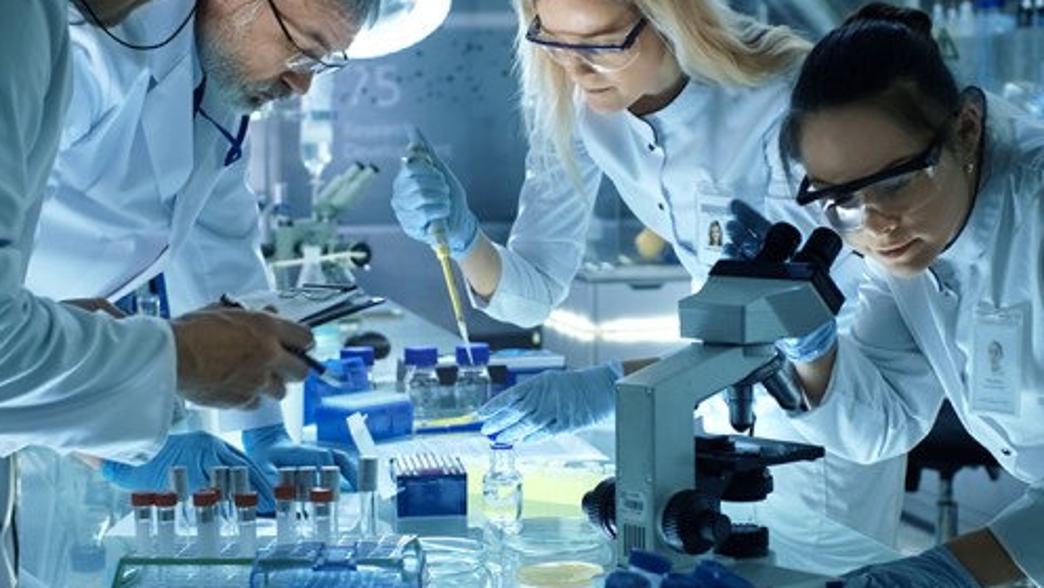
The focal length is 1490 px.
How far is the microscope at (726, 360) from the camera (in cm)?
159.1
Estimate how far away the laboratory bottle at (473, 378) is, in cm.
295.5
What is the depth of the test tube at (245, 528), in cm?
180.8
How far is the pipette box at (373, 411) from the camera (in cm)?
272.3
